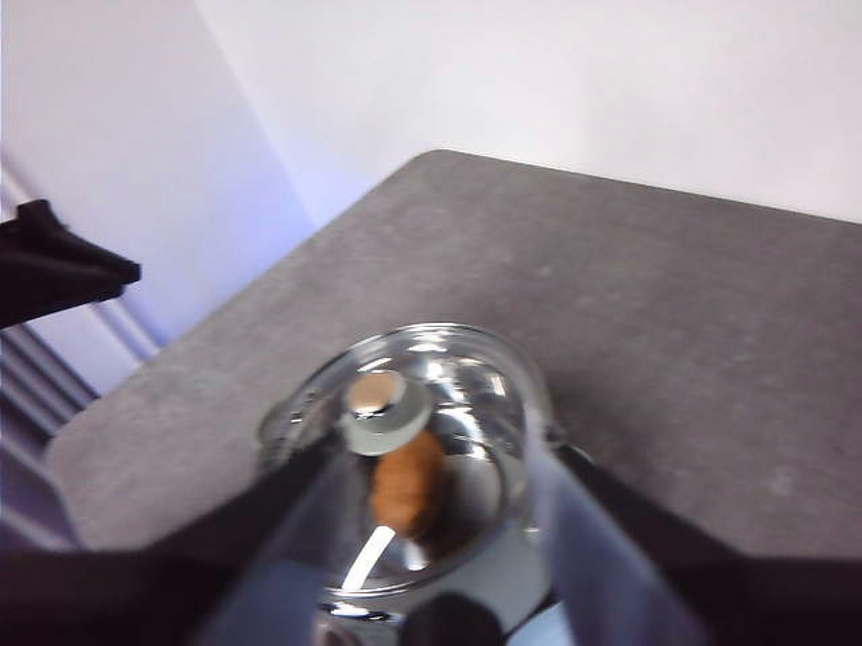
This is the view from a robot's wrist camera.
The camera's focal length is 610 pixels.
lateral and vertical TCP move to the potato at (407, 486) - 26 mm left and 220 mm down
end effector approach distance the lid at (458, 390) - 367 mm
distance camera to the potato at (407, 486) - 474 mm
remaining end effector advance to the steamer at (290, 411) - 348 mm
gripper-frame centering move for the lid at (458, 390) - 16 mm right and 182 mm down
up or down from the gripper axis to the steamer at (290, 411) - Down
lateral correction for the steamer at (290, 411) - Left
